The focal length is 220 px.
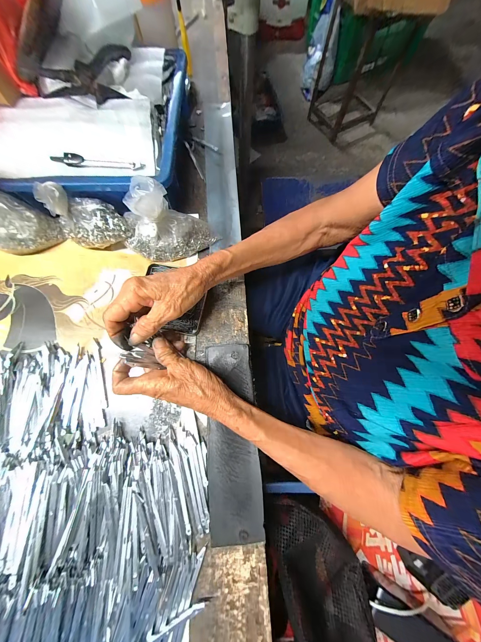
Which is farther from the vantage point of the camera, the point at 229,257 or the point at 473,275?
the point at 229,257

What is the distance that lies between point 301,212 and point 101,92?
0.31m

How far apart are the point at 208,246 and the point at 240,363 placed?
0.18 meters

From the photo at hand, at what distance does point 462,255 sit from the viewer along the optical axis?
0.15 m

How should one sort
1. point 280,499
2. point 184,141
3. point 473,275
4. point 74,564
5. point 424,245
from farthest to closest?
point 184,141 > point 280,499 > point 74,564 > point 424,245 > point 473,275

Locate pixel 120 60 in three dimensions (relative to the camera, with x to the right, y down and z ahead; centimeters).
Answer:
(-17.4, -37.7, 31.6)

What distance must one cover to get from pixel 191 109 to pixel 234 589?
0.74 metres

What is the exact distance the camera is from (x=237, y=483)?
0.25m

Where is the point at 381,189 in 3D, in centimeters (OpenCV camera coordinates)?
(14.2, -13.2, 22.0)

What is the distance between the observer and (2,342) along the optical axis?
12.19 inches

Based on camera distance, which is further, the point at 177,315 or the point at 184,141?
the point at 184,141

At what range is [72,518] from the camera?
0.23 meters

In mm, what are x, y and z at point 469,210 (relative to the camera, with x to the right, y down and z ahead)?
(173, -83, 165)

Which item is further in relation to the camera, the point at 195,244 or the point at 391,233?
the point at 195,244

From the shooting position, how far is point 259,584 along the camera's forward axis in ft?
0.76

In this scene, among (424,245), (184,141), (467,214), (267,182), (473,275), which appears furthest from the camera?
(267,182)

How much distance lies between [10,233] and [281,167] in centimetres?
128.8

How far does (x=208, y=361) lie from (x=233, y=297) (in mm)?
100

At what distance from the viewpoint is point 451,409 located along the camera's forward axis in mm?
164

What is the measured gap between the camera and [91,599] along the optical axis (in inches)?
8.07

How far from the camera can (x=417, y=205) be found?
191mm

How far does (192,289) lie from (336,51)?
1.89m

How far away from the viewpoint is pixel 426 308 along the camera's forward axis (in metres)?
0.18
